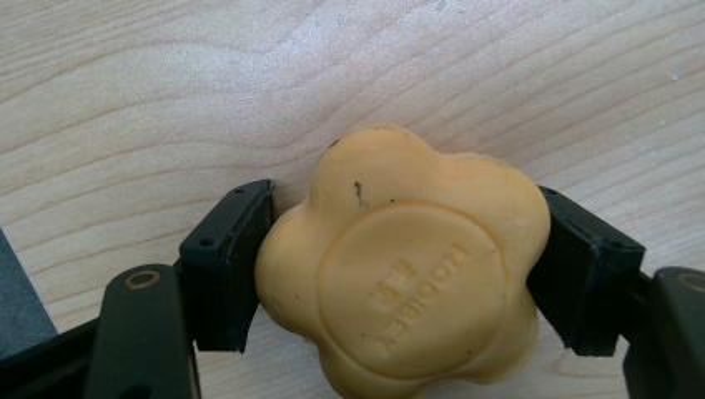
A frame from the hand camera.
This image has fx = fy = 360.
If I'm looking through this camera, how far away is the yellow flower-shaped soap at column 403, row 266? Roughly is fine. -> 6 centimeters.
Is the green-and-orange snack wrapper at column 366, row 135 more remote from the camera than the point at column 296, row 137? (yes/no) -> There isn't a green-and-orange snack wrapper in this view.
